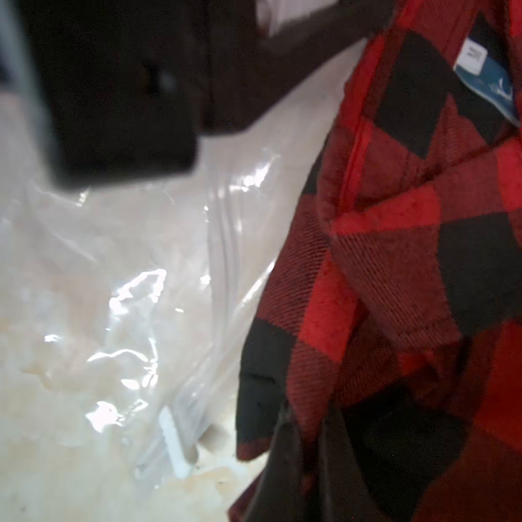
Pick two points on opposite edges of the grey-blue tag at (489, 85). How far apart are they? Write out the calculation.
Real span ≈ 1.4 cm
Opposite edges: (479, 96), (505, 69)
Span in pixels = sqrt((505 - 479)^2 + (96 - 69)^2) = 37 px
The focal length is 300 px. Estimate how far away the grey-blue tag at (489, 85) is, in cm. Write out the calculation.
Distance from the camera = focal length * real span / span in pixels = 300 * 1.4 / 37 = 11.4 cm
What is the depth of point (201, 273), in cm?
17.4
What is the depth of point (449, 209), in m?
0.102
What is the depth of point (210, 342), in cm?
16.6
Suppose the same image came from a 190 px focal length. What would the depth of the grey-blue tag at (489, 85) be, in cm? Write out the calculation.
Distance from the camera = focal length * real span / span in pixels = 190 * 1.4 / 37 = 7.2 cm
